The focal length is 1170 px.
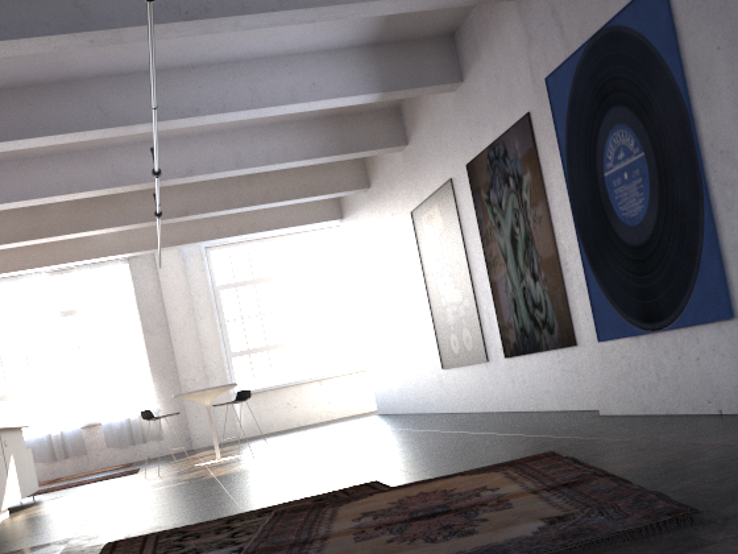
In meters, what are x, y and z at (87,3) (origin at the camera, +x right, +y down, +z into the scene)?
(-1.97, -1.93, 8.71)

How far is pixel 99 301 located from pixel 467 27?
12.7 metres

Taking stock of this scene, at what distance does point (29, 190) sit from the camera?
14.2 metres

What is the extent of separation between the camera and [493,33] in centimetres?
1094

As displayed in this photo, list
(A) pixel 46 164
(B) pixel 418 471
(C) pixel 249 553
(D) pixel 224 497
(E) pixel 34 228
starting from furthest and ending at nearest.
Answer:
(E) pixel 34 228, (A) pixel 46 164, (D) pixel 224 497, (B) pixel 418 471, (C) pixel 249 553

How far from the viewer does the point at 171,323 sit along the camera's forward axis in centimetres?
2255

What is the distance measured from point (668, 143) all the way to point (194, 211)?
11.0m

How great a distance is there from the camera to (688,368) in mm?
7493

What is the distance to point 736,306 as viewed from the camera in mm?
6719

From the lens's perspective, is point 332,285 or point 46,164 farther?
point 332,285

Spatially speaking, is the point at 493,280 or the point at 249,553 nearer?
the point at 249,553

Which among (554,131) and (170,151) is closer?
(554,131)

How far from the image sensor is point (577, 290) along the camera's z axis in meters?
9.28

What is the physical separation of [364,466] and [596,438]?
239cm

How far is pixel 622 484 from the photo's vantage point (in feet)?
15.3

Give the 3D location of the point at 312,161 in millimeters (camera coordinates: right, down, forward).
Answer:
(-687, -1442, 14954)

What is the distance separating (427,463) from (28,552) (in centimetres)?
267

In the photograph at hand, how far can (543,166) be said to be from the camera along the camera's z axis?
10223mm

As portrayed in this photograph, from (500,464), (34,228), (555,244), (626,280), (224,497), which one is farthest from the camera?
(34,228)

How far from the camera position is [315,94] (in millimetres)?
11875

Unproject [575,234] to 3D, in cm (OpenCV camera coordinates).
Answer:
(162, -34, 912)

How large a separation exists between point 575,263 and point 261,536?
14.5ft

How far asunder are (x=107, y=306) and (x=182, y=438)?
111 inches
